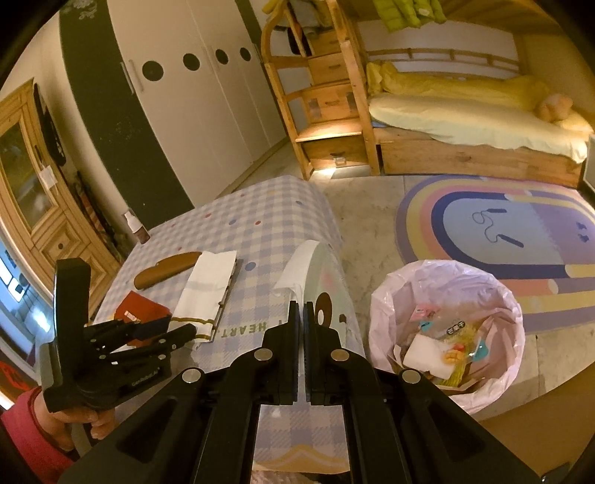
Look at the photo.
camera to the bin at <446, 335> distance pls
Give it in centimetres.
36.8
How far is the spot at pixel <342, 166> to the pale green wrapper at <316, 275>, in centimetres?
142.3
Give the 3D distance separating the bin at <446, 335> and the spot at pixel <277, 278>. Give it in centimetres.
36.2
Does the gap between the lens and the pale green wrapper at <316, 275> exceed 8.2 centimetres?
Yep
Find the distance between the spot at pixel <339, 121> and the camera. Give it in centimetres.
133.8
